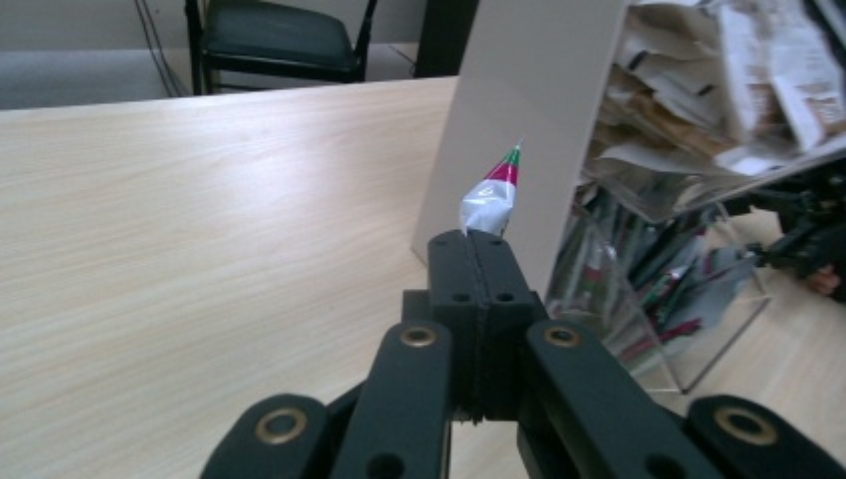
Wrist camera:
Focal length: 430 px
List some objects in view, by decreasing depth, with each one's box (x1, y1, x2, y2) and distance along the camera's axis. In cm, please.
black chair: [186, 0, 377, 96], 110.1 cm
clear acrylic organizer: [545, 206, 768, 393], 23.5 cm
white panel: [413, 0, 627, 293], 20.2 cm

